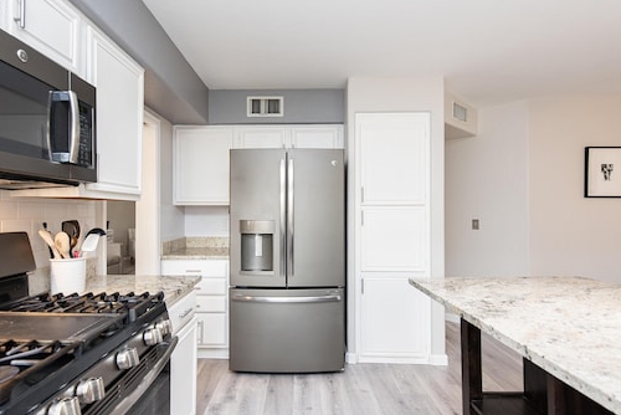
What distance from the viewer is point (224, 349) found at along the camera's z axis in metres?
3.22

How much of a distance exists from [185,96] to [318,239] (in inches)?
58.3

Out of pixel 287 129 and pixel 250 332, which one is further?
pixel 287 129

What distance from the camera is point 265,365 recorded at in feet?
9.51

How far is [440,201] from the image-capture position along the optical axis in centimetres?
324

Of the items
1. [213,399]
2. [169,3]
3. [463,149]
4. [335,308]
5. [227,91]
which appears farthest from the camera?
[463,149]

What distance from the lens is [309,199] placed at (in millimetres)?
2963

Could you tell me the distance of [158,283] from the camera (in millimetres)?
1930

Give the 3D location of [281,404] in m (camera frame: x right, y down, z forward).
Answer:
(-0.20, 1.30, 2.48)

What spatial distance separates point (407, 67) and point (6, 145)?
2.78 m

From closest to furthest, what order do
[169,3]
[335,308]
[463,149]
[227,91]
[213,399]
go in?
[169,3]
[213,399]
[335,308]
[227,91]
[463,149]

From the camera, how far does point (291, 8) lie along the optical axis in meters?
2.11

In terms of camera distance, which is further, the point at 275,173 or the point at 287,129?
the point at 287,129

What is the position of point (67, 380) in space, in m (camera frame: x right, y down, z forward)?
(-0.60, 0.43, 0.90)

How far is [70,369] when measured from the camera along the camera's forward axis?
0.91m

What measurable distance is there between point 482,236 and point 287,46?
2.95 m

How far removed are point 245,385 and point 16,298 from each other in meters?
1.77

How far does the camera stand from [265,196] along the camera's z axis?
294 centimetres

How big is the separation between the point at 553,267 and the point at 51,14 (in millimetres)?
4355

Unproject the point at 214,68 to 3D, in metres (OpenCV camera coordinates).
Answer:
(-0.78, -1.11, 2.99)

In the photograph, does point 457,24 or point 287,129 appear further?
point 287,129

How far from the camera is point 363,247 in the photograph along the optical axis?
126 inches

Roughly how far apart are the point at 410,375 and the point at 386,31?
8.15 feet
